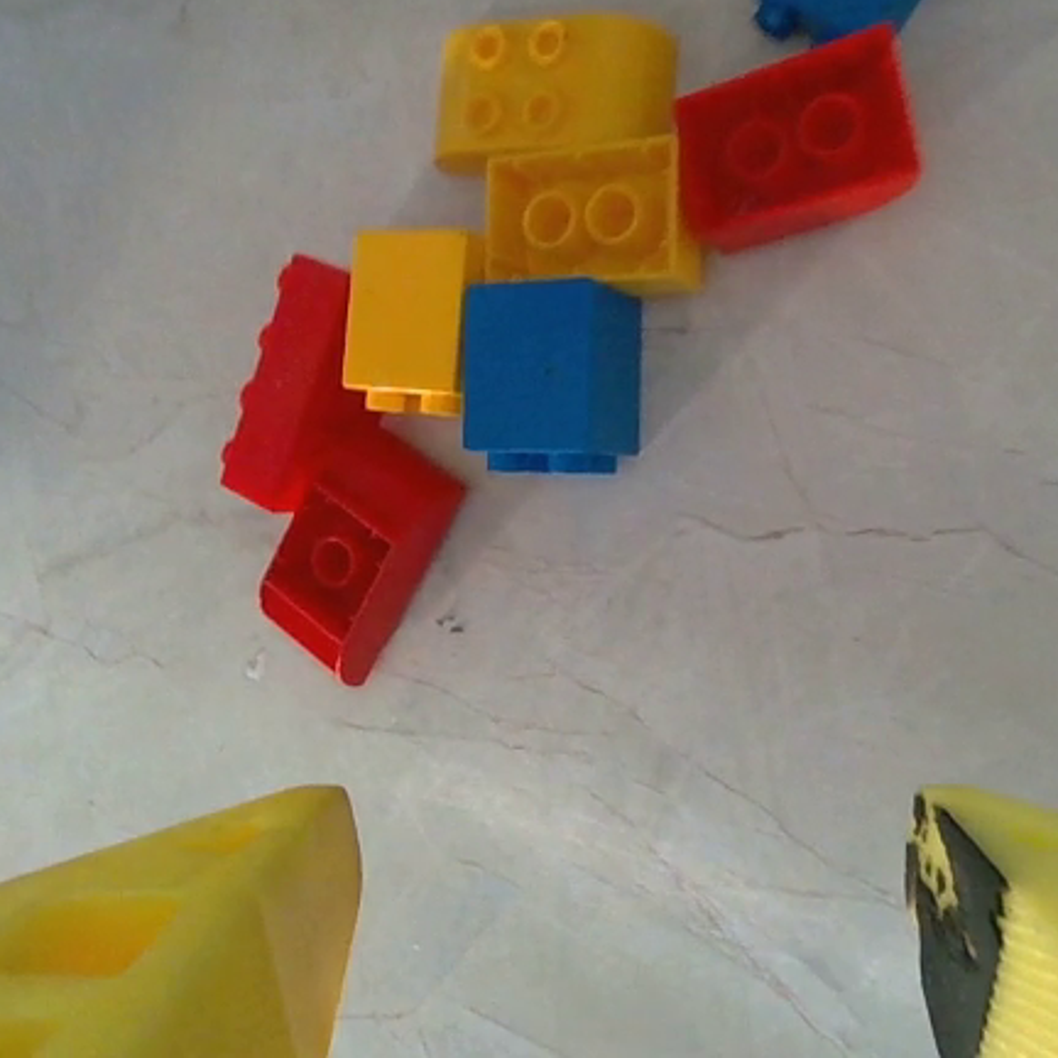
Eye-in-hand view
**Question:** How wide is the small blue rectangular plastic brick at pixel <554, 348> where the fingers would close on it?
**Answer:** 1.7 inches.

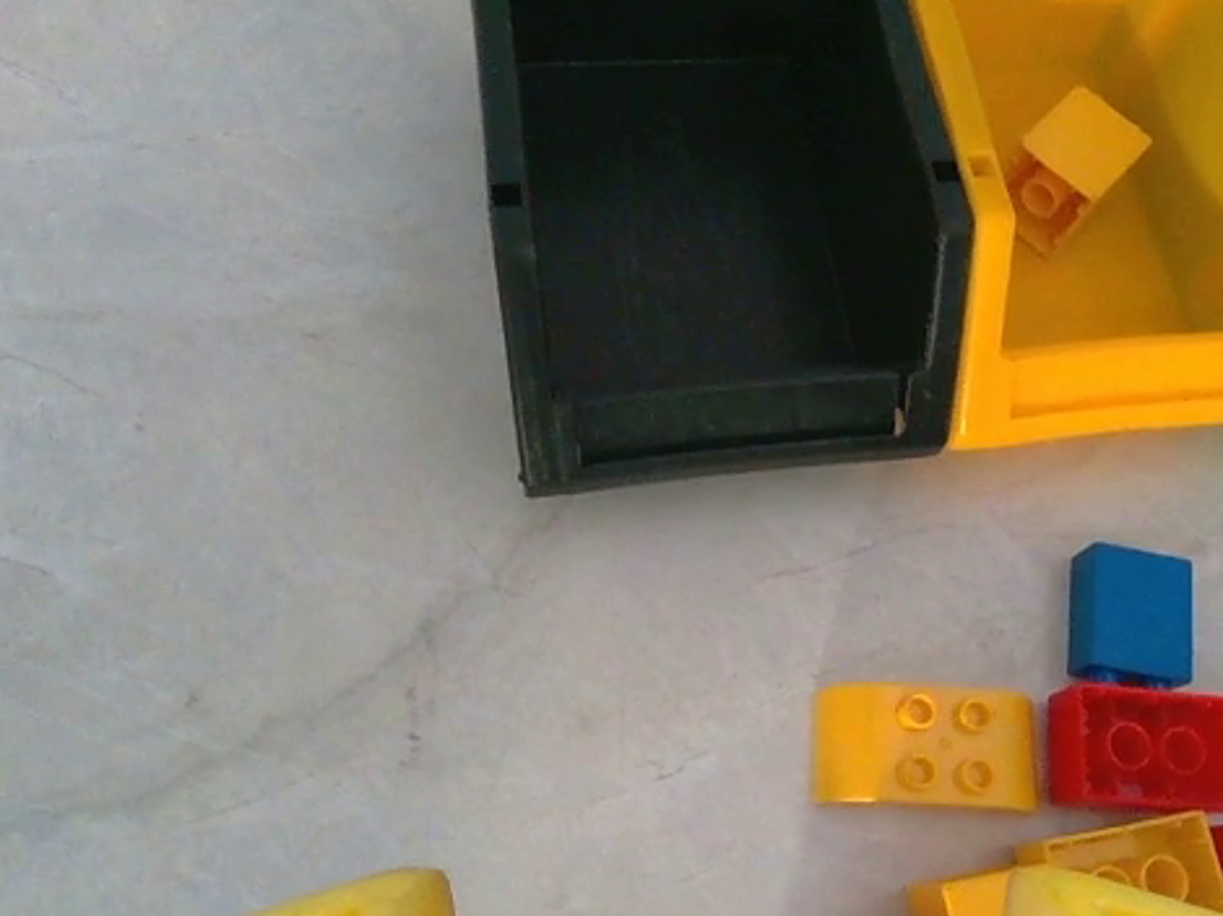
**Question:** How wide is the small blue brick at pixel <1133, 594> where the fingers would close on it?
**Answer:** 1.4 inches.

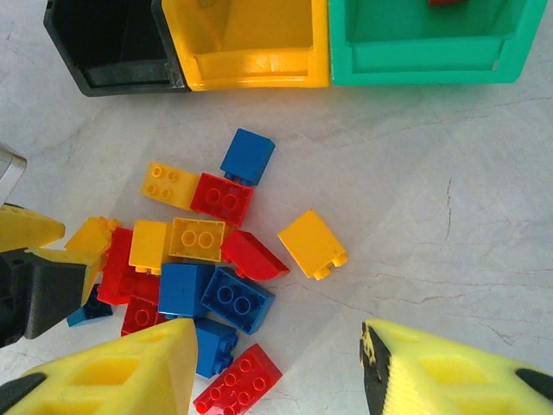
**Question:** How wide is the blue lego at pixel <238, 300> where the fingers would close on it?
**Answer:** 1.4 inches.

